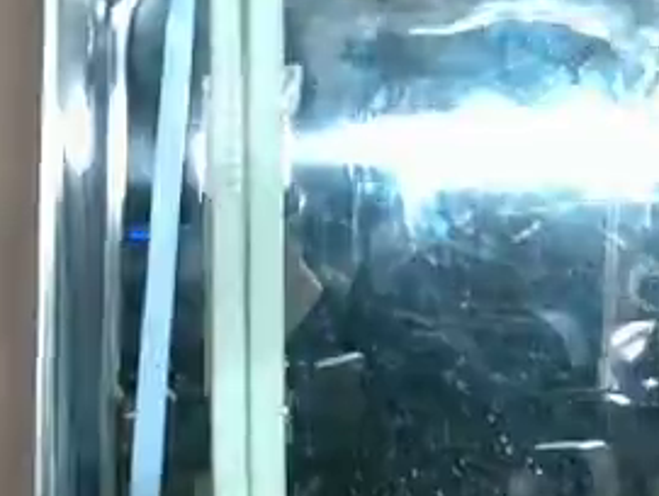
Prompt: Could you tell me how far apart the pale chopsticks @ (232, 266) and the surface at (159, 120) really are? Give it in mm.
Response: 53

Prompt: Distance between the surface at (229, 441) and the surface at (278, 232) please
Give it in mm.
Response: 34

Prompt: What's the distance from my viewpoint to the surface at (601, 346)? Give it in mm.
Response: 205

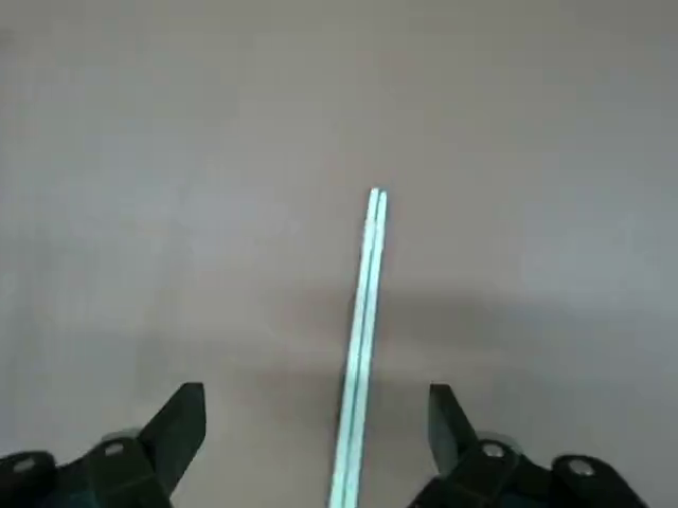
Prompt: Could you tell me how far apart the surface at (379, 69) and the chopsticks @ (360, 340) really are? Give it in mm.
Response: 171

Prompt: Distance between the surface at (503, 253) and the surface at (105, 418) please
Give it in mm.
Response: 268

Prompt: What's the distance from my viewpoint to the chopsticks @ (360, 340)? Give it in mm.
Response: 255

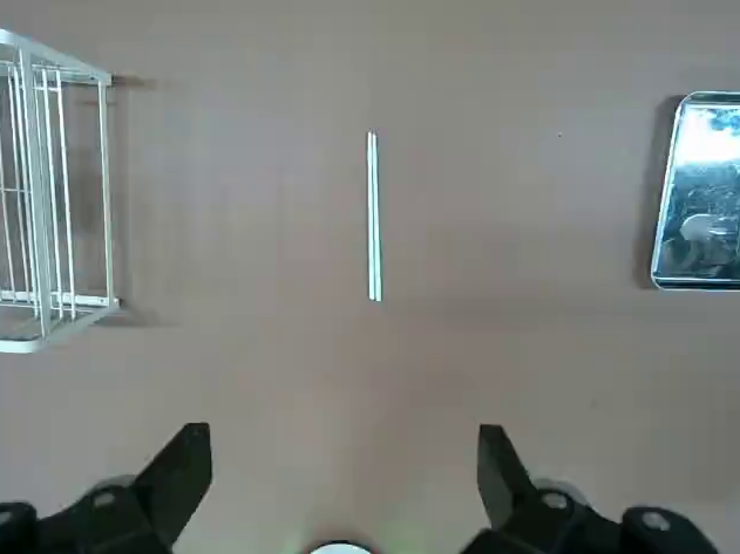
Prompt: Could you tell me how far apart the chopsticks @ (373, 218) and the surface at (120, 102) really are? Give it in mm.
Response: 366

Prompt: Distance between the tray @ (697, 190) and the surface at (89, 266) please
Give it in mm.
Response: 848

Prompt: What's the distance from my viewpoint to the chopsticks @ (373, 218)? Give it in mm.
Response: 627

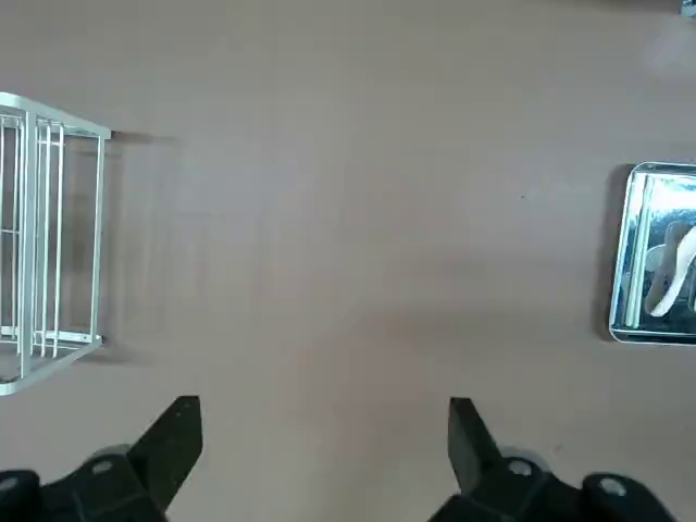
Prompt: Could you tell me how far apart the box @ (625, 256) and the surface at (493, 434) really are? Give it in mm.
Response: 333

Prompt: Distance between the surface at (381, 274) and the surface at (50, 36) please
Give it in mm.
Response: 565

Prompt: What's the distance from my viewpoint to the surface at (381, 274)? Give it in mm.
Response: 620

